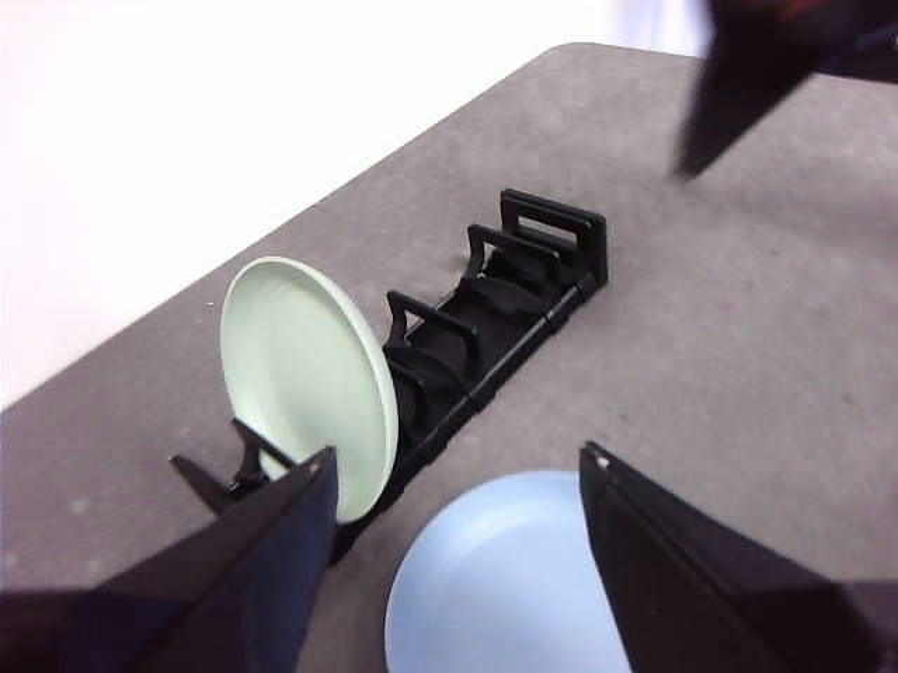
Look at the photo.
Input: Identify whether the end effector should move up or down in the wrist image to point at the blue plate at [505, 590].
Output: Should be down.
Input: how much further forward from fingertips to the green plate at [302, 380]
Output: About 33.0 cm along the axis.
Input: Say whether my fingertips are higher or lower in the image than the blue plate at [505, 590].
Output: In the image, the fingertips appear higher than the blue plate at [505, 590].
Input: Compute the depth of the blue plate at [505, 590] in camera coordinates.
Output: Somewhere near 42.9 cm.
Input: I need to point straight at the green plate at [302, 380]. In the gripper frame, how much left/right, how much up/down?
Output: It's 12.0 cm left and 13.0 cm down in the gripper's frame.
